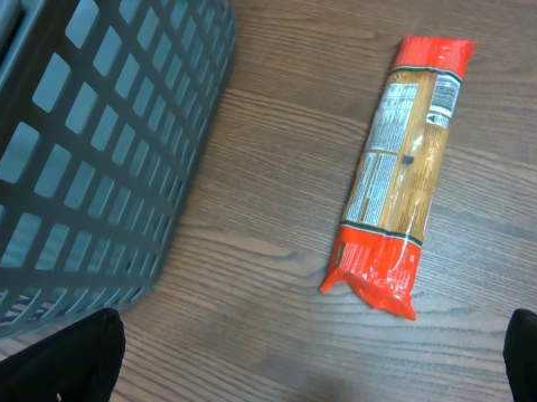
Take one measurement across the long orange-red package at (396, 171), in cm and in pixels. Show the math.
Physical size ≈ 28.4 cm
Opposite edges: (368, 303), (426, 36)
Apparent size = sqrt((426 - 368)^2 + (303 - 36)^2) = 273 px
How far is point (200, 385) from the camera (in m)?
0.340
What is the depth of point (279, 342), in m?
0.346
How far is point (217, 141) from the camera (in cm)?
41.0
